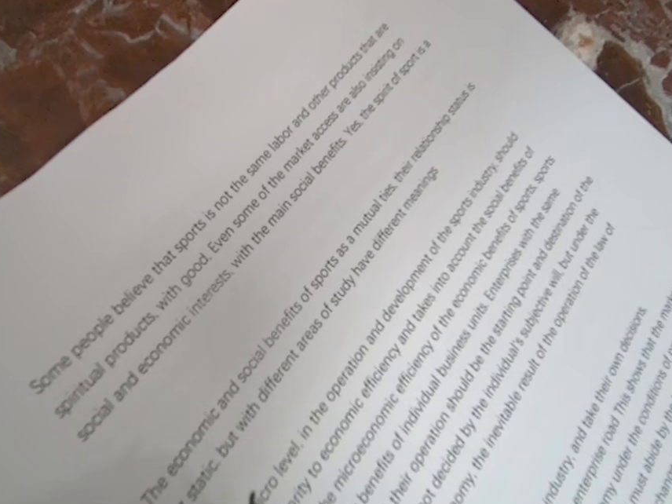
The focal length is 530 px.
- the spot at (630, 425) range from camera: 6.2 inches
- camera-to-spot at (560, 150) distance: 6.9 inches
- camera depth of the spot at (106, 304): 4.7 inches
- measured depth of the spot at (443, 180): 6.3 inches
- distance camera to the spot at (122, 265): 4.8 inches
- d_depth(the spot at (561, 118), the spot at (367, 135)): 1.0 inches
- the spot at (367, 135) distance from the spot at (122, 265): 3.0 inches
